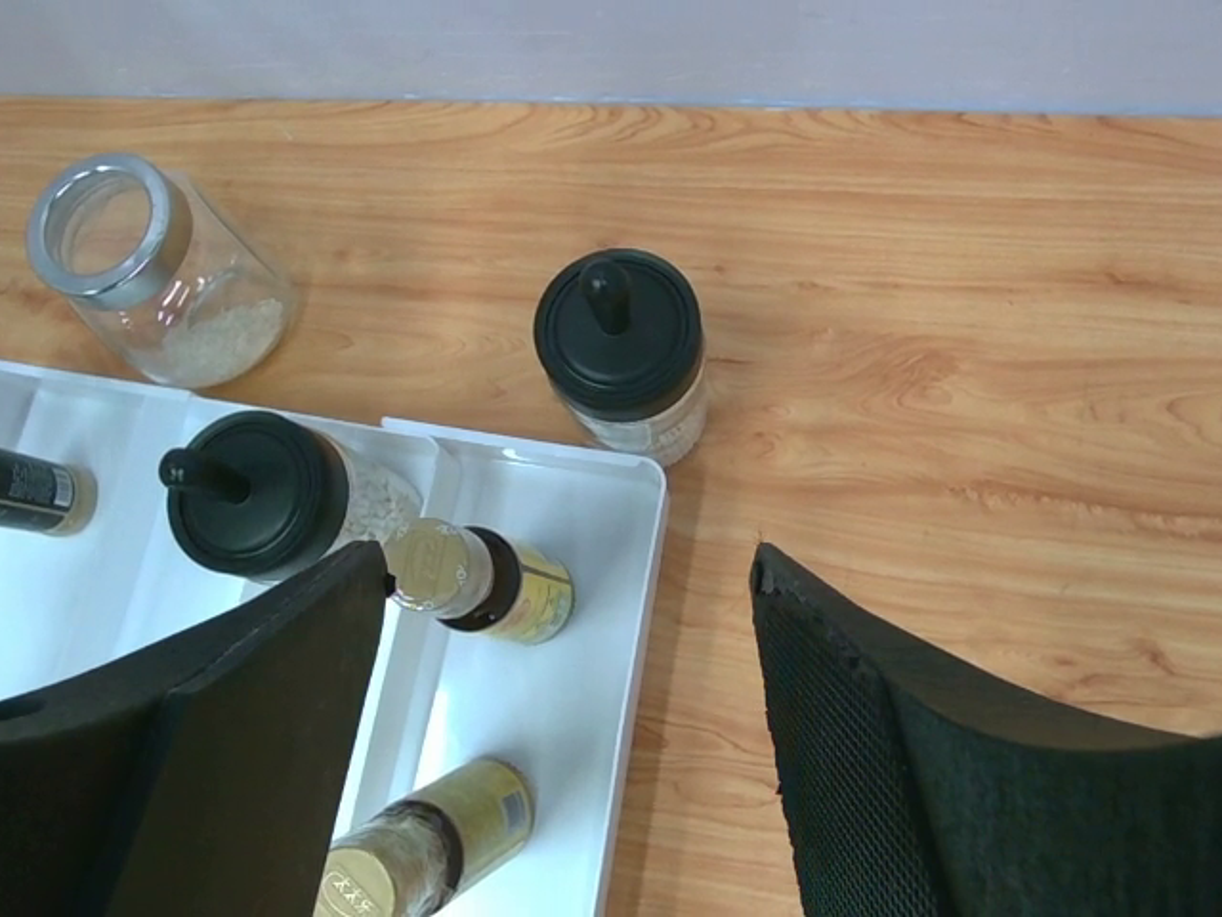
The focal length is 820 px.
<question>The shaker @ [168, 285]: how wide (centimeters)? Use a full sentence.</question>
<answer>In reality, the shaker @ [168, 285] is 7.5 cm wide.</answer>
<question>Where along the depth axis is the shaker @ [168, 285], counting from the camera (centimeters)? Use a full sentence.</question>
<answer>From the viewpoint of this photo, the shaker @ [168, 285] is 35.8 cm away.</answer>
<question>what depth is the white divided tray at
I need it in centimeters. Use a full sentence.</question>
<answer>The depth at the white divided tray is 42.7 cm.</answer>
